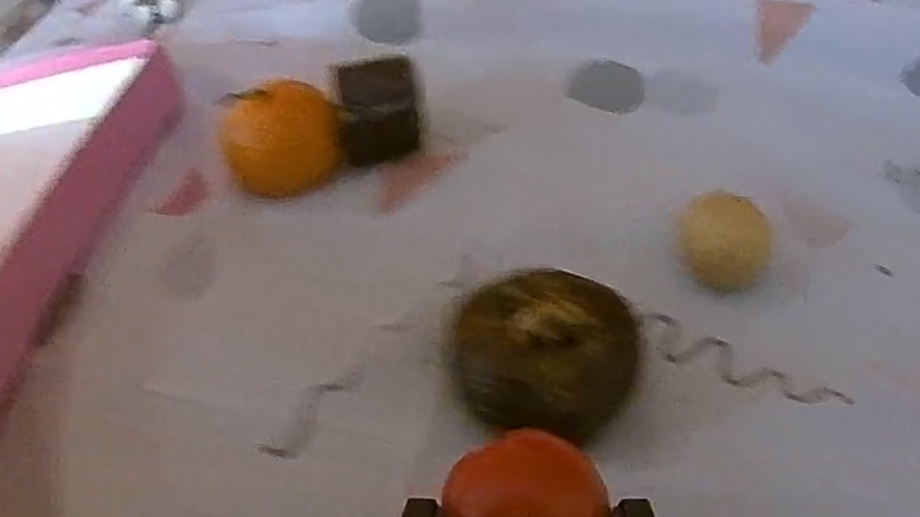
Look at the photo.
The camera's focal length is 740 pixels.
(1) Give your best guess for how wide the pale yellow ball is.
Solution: About 1 inch.
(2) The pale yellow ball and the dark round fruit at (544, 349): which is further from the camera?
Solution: The pale yellow ball.
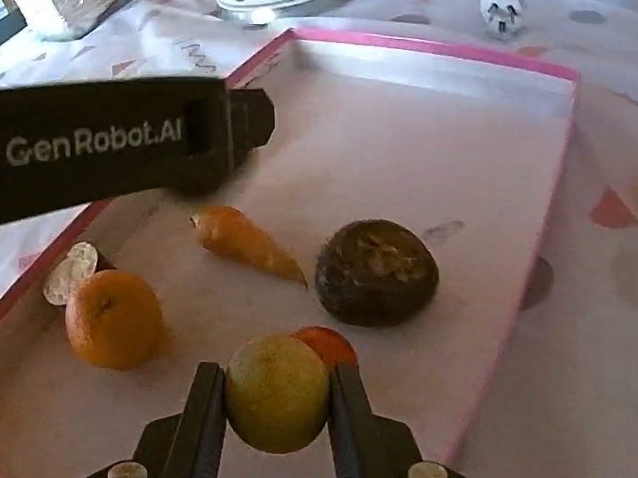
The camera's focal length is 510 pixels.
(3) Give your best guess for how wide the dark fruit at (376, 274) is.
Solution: About 2 inches.
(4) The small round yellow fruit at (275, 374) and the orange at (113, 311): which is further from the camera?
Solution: The orange.
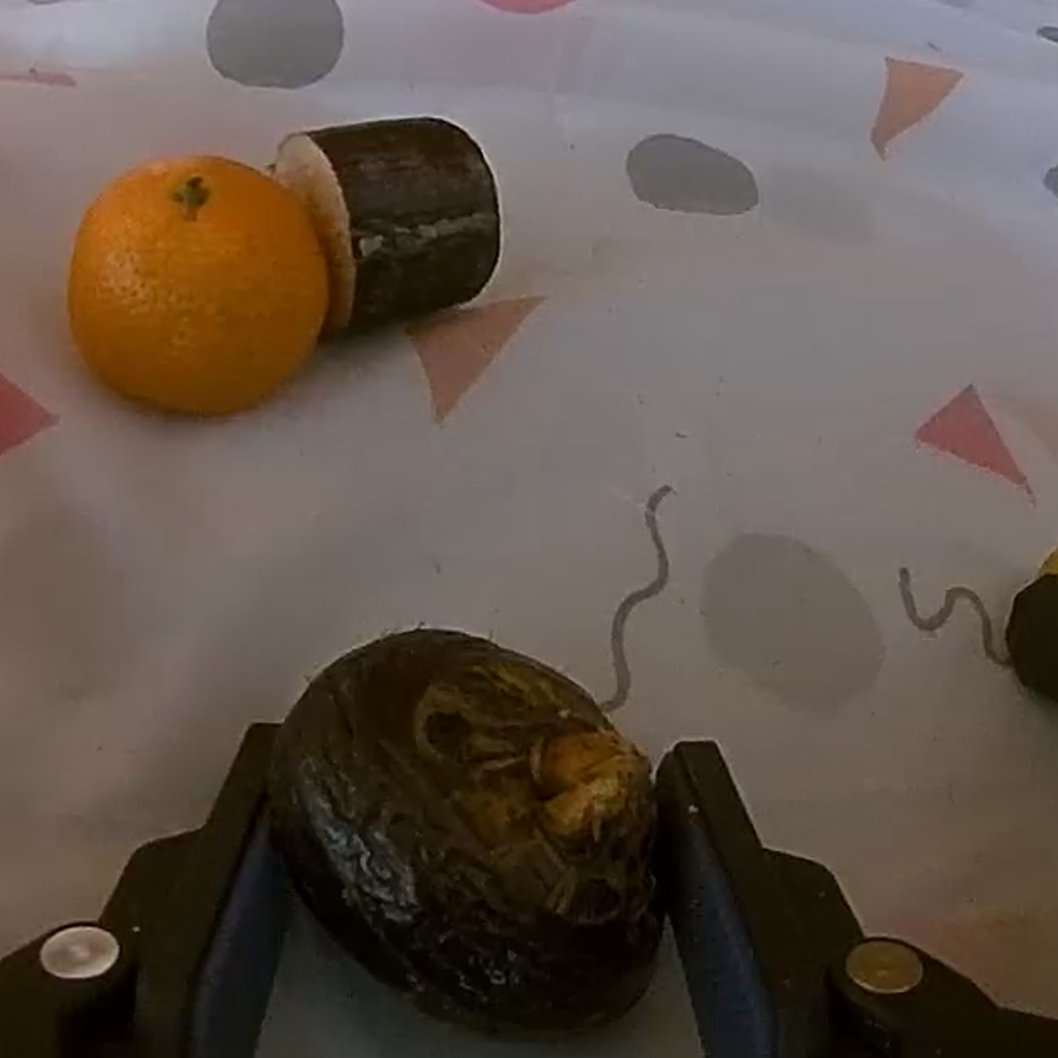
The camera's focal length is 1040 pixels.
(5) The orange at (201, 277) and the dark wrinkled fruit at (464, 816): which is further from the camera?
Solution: The orange.
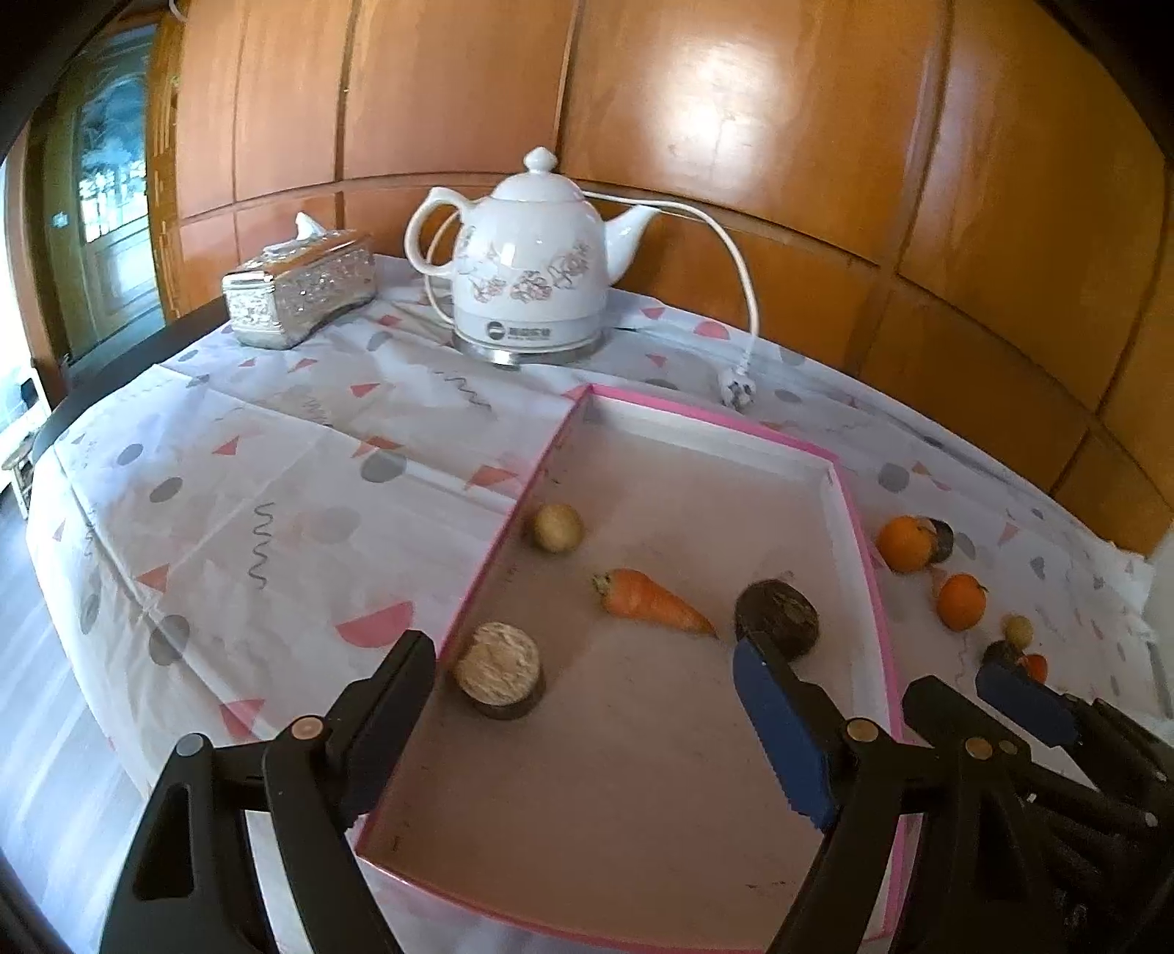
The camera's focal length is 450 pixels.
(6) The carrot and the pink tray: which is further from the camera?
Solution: The carrot.
